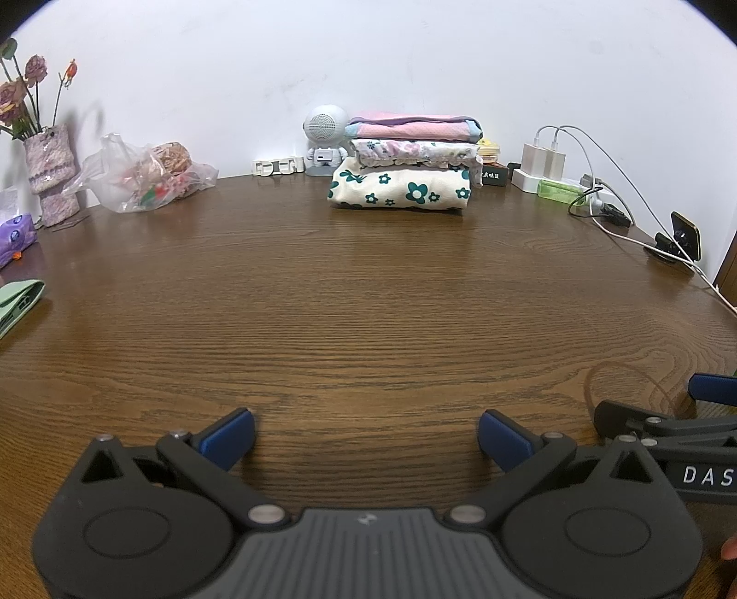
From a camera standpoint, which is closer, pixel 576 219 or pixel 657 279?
pixel 657 279

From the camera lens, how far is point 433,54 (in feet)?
1.575

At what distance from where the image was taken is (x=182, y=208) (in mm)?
451

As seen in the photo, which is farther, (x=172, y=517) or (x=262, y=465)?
(x=262, y=465)

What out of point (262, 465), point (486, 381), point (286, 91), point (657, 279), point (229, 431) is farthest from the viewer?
point (286, 91)

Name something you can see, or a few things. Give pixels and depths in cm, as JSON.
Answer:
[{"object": "wooden table", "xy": [369, 300], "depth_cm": 24.5}]

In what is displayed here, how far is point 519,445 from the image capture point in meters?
0.108

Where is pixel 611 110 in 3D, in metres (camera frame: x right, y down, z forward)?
(0.533, -0.493, 0.500)

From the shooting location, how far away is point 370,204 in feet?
1.293

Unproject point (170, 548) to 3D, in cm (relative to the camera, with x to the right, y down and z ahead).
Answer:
(-3.4, 3.7, 4.2)

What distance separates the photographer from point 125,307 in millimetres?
238

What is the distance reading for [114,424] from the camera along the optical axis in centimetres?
14.9

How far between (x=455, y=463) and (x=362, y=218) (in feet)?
1.003

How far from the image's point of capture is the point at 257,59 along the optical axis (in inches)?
18.66

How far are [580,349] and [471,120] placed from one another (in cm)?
28.4

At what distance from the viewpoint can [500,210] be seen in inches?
16.98

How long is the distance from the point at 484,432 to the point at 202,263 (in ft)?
0.930

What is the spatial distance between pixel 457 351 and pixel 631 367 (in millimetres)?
133
